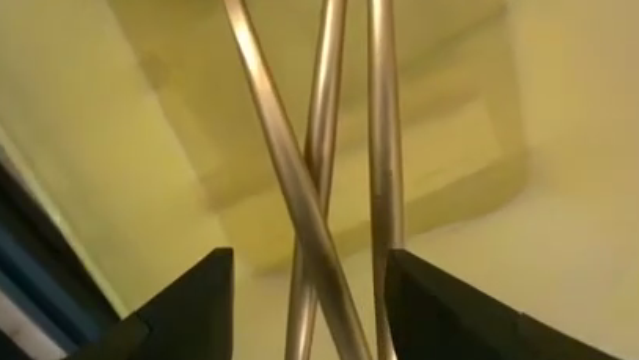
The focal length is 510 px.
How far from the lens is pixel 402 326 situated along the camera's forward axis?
3.75 inches

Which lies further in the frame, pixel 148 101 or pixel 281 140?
pixel 148 101

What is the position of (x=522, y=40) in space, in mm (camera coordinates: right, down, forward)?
(60, -42, 159)

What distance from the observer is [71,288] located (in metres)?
0.171

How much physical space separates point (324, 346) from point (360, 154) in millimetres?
88

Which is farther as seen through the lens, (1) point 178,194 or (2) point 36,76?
(1) point 178,194

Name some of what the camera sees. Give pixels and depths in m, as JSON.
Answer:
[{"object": "gold spoons", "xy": [311, 192], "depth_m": 0.117}]

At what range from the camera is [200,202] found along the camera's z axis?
17.5 centimetres

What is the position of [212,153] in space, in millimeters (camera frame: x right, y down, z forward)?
(-36, -9, 166)

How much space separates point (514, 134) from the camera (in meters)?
0.174

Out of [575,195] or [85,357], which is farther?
[575,195]

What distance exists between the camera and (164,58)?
0.491 feet

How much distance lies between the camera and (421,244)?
193mm

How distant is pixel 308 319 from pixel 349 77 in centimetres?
7.4

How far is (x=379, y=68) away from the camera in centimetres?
13.4

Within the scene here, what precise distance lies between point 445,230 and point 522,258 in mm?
34

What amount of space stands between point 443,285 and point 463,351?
15 mm

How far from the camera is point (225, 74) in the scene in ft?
0.505
